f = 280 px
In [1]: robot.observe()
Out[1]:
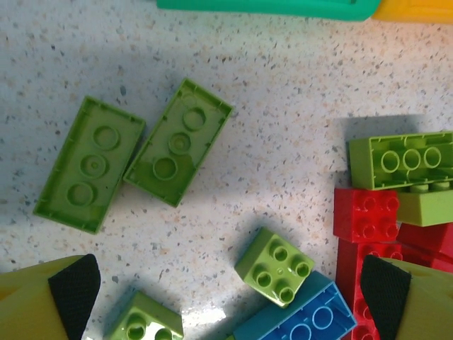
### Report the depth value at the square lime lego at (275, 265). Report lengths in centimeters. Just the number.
15.2

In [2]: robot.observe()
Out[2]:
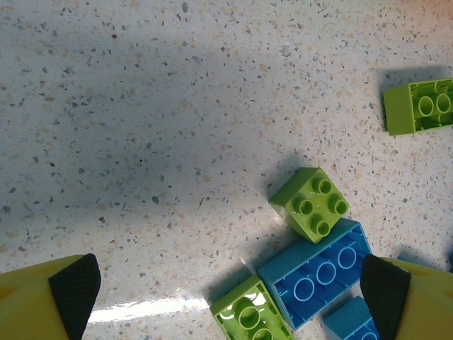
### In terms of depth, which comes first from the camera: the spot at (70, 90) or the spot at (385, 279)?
spot at (385, 279)

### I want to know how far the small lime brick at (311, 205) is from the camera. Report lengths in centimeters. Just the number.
14.8

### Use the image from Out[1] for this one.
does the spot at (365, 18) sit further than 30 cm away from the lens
no

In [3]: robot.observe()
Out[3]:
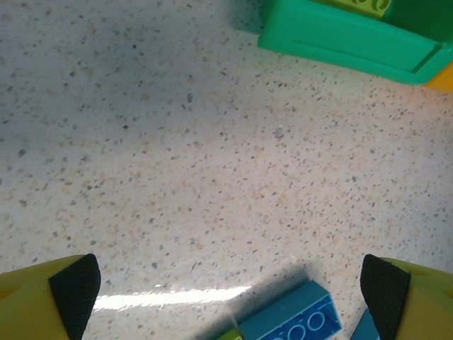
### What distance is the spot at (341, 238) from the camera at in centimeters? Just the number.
21.1

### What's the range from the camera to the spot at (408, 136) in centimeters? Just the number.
22.1

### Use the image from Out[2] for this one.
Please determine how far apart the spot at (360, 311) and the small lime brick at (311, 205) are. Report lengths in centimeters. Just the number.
8.2

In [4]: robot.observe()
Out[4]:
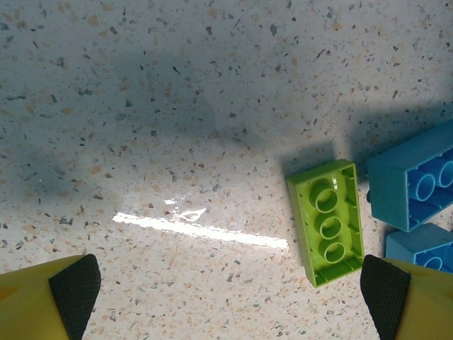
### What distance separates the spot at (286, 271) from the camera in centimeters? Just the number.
15.8

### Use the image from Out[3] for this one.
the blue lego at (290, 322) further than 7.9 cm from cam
yes

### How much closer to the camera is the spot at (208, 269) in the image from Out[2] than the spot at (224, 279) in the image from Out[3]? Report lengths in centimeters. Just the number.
3.0

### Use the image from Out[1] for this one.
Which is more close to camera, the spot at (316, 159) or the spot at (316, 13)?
spot at (316, 13)

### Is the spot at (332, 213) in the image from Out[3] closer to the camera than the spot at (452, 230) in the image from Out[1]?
no

